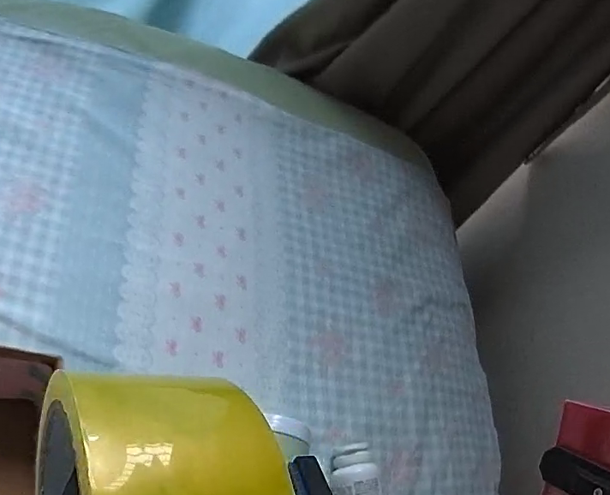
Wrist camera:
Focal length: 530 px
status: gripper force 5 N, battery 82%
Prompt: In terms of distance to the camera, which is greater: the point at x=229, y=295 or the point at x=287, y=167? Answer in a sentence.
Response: As for the point at x=229, y=295 and the point at x=287, y=167, the farther away is the point at x=287, y=167.

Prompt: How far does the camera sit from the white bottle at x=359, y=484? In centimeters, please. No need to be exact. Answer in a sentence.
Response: The white bottle at x=359, y=484 is at a depth of 47 cm.

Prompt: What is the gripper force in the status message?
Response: 5 N

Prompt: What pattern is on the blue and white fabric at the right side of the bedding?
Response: A gingham check

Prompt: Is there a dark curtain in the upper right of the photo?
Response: Yes, a dark curtain hangs in the upper right.

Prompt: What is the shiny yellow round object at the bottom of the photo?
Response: A roll of tape

